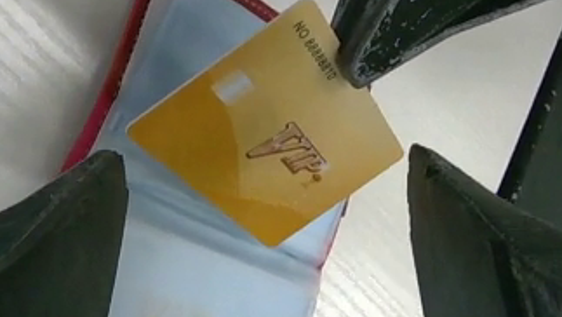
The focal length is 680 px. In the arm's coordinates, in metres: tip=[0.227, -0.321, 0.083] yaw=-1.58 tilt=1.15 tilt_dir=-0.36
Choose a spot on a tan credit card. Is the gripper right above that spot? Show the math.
Tan credit card: pixel (272, 134)
Going straight down, the gripper lands at: (193, 170)
Gap right in the image ≈ 0.019 m
Gap up in the image ≈ 0.009 m
Image right, in the arm's axes = (cos(yaw), sin(yaw)) = (cos(-1.58), sin(-1.58)) = (-0.009, -1.000)
Image up, in the arm's axes = (-sin(yaw), cos(yaw)) = (1.000, -0.009)
Move = gap right * image right + gap up * image up = 0.019 * (-0.009, -1.000) + 0.009 * (1.000, -0.009) = (0.009, -0.019) m
Target = tip + move = (0.227, -0.321) + (0.009, -0.019) = (0.236, -0.340) m
Length of the move = sqrt(0.009^2 + (-0.019)^2) = 0.021 m
Lined up (within 0.02 m)? 0.021 >= 0.02, so no
